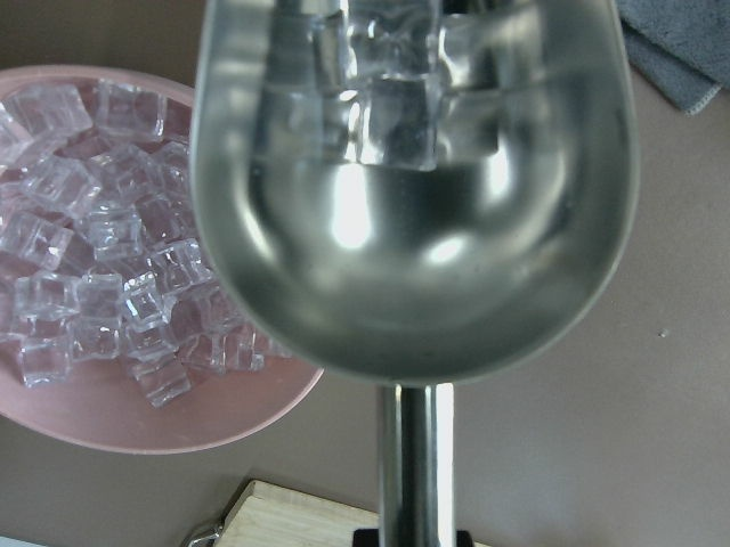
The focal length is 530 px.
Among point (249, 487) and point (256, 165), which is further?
point (249, 487)

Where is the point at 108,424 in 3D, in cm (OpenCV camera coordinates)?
(-14.2, 8.4, 29.0)

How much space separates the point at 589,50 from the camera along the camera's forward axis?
11.5 centimetres

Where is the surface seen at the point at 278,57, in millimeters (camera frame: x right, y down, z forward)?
(-21, -51, 125)

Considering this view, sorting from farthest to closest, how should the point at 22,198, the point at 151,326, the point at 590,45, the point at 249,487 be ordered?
the point at 249,487 → the point at 151,326 → the point at 22,198 → the point at 590,45

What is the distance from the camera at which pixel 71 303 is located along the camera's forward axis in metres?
0.272

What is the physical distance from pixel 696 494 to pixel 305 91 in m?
0.550

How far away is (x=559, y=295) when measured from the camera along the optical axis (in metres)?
0.123

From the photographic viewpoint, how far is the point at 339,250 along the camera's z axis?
0.129 m

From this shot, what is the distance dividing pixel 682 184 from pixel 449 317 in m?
0.275

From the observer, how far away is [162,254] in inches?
10.76

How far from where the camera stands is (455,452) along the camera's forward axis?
443 mm

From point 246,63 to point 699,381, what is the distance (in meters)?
0.438

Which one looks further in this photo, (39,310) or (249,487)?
(249,487)

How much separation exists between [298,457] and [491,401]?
6.43 inches

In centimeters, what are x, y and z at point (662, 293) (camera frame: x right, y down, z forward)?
(20.8, 1.5, 37.1)

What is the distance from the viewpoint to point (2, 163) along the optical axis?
0.231 meters

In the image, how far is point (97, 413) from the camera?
292 millimetres

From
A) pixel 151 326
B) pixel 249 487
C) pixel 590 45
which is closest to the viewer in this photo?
pixel 590 45

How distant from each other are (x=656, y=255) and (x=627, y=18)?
15.9 cm

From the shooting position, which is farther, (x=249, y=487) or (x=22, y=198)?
(x=249, y=487)

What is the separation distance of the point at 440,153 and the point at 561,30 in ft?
0.122

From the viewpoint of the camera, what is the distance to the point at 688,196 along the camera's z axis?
334 millimetres
